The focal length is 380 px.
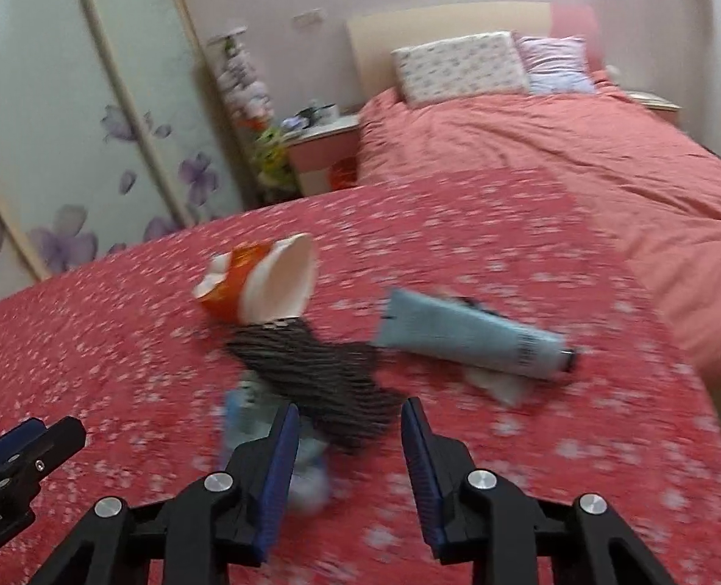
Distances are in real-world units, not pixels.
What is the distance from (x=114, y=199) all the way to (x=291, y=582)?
1.47 metres

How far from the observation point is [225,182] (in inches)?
80.05

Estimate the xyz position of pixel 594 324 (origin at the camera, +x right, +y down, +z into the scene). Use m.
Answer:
(0.145, 0.018, 0.200)

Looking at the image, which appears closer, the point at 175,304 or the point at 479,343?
the point at 479,343

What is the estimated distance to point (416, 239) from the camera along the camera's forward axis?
0.32 meters

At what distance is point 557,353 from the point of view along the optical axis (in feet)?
0.56

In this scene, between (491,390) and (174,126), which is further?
(174,126)

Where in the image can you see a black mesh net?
(328, 384)

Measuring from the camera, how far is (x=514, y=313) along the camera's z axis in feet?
0.74

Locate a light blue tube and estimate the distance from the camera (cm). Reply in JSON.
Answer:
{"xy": [475, 336], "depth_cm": 19.1}

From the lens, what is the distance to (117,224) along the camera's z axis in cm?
119.3

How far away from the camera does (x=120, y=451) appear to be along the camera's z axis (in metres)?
0.20

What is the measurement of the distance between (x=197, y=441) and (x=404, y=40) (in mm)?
2092

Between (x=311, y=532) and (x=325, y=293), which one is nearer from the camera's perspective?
(x=311, y=532)

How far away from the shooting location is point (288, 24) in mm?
1706

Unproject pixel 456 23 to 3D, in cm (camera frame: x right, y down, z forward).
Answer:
(51.9, -145.5, 159.4)

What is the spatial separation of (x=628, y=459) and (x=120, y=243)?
1.51 metres

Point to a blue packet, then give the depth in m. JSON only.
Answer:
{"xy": [243, 415], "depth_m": 0.173}

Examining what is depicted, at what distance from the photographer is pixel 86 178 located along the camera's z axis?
1.03 metres

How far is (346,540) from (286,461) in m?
0.08
